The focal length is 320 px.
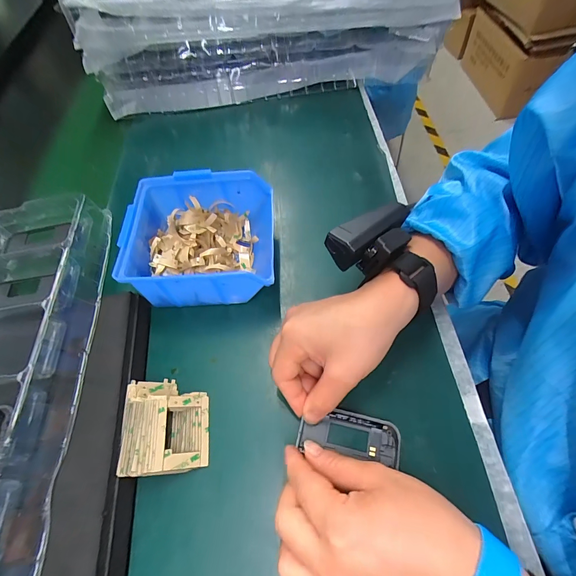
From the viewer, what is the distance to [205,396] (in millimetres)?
269

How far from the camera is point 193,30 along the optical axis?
0.39 meters

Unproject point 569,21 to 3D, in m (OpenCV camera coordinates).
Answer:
(0.922, -0.871, 1.035)

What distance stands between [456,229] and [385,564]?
223mm

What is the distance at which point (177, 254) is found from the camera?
1.005ft

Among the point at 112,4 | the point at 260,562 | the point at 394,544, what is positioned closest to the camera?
the point at 394,544

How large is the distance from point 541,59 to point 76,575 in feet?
5.71

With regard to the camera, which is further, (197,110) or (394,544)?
(197,110)

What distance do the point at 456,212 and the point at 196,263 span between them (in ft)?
0.76

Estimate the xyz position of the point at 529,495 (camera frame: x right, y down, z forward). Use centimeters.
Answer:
(18.0, 15.4, 23.5)

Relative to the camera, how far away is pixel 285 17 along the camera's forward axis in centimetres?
39.6

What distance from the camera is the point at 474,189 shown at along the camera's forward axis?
0.25 m

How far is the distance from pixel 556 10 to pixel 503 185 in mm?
1257

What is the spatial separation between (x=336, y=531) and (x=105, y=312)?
9.60 inches

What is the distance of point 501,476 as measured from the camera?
0.754 feet

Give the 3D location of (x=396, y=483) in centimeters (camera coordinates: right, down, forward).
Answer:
(6.4, 11.6, 18.7)

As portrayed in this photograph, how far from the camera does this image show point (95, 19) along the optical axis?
0.37 meters

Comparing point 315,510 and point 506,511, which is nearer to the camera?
point 315,510

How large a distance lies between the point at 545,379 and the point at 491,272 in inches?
3.60

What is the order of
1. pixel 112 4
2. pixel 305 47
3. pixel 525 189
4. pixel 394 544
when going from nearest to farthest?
1. pixel 394 544
2. pixel 525 189
3. pixel 112 4
4. pixel 305 47

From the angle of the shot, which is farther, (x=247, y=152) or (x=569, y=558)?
(x=247, y=152)

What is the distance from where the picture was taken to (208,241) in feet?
1.07

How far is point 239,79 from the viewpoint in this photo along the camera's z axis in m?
0.47
